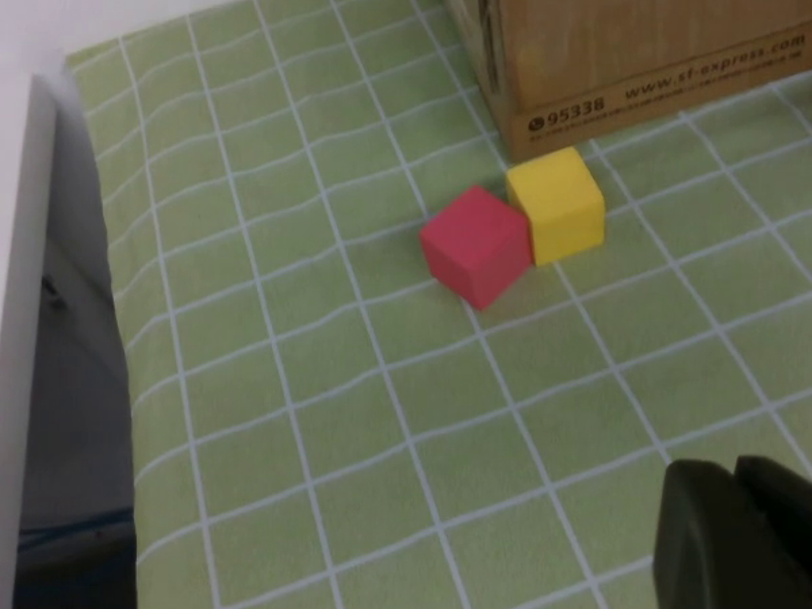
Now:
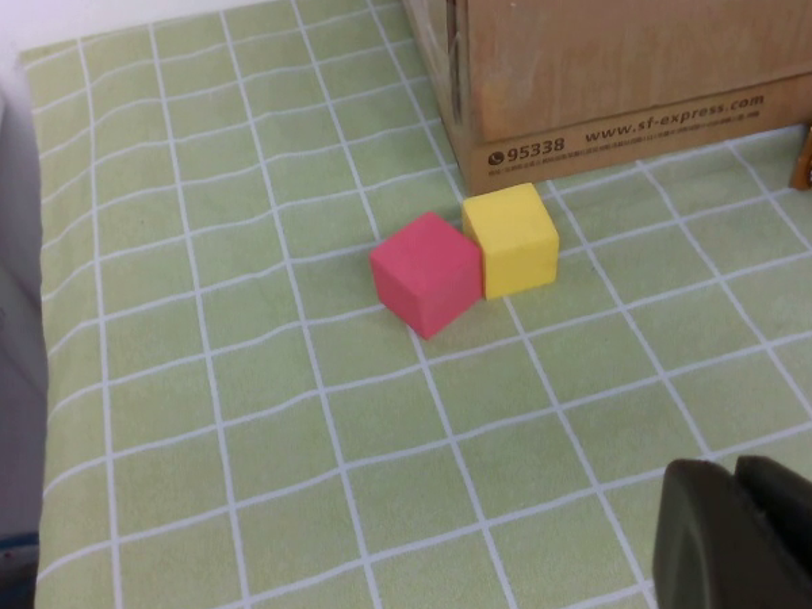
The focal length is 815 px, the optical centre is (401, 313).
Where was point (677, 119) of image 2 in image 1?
[717, 67]
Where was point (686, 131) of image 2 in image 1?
[728, 78]
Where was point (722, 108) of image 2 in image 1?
[762, 52]
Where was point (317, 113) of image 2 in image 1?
[356, 91]
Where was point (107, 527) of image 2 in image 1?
[196, 509]
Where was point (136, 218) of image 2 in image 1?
[192, 213]
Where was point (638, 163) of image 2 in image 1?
[680, 114]
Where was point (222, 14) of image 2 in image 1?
out of view
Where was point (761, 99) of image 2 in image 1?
[802, 39]
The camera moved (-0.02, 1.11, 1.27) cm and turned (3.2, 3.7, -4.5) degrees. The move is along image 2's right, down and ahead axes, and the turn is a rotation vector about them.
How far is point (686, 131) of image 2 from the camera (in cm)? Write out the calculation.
In image 1: (728, 78)
Lens distortion: small
Without the rotation = (728, 78) rotated by (-3.2, -3.7, 4.5) degrees = (679, 155)
Parallax in y = 155 - 131 = 24 px
Pixels from centre = 155 - 313 = -158 px
Depth = (focal length · move down - pixels from centre · move ahead) / parallax = (815 · 1.11 - (-158) · 1.27) / 24 = (904.65 - (-200.66)) / 24 = 1105.31 / 24 = 46.1 cm
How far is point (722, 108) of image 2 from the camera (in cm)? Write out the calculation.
In image 1: (762, 52)
Lens distortion: small
Without the rotation = (762, 52) rotated by (-3.2, -3.7, 4.5) degrees = (713, 133)
Parallax in y = 133 - 108 = 25 px
Pixels from centre = 133 - 313 = -180 px
Depth = (focal length · move down - pixels from centre · move ahead) / parallax = (815 · 1.11 - (-180) · 1.27) / 25 = (904.65 - (-228.6)) / 25 = 1133.25 / 25 = 45.3 cm
